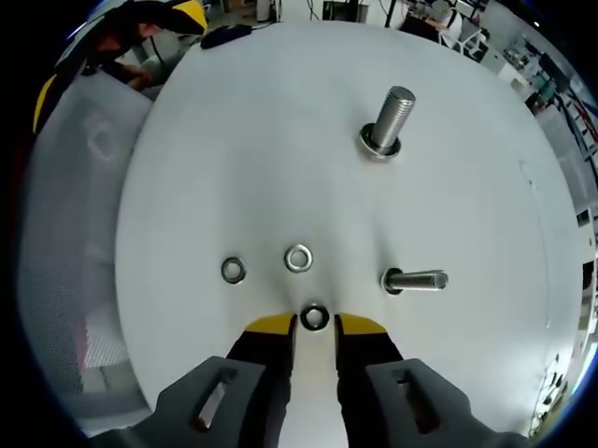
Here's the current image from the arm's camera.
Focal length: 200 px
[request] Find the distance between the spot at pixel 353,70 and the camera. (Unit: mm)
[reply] 193 mm
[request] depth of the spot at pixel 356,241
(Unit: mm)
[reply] 134 mm
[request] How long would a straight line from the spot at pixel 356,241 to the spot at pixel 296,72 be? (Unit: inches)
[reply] 8.4 in
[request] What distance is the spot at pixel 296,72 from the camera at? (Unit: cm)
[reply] 18.9 cm
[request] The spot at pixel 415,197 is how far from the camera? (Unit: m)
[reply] 0.144 m
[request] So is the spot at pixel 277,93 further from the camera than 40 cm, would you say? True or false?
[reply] False
